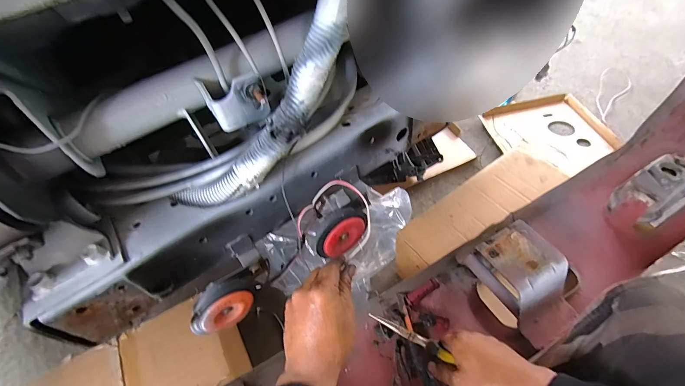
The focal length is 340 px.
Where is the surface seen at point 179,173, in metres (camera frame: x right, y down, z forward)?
(-0.191, -0.023, 0.409)

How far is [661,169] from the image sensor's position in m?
0.612

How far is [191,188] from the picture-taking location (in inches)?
15.94

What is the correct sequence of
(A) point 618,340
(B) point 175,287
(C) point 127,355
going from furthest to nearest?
(C) point 127,355, (B) point 175,287, (A) point 618,340

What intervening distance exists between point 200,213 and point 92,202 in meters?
0.136

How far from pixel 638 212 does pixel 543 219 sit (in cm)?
15.9

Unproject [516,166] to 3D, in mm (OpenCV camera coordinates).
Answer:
(422, -64, 800)

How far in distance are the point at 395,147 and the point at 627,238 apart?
504mm

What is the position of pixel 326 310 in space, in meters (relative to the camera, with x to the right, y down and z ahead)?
(-0.017, 0.123, 0.355)

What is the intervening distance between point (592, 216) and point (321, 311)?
646 millimetres

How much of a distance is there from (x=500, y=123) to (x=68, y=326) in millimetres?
1221

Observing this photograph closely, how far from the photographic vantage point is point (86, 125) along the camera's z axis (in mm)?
316

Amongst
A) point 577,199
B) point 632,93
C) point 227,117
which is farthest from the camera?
point 632,93

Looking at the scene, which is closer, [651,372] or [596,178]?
[651,372]

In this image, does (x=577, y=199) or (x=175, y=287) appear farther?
(x=577, y=199)

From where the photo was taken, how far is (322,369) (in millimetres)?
337

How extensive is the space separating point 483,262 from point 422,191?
1.645ft

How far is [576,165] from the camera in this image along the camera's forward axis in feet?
3.360

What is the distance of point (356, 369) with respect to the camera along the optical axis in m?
0.573

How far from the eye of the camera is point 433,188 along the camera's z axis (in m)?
1.046

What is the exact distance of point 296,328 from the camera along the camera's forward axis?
0.363m

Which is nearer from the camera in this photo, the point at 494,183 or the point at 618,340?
the point at 618,340

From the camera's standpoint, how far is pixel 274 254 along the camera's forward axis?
86.8 cm
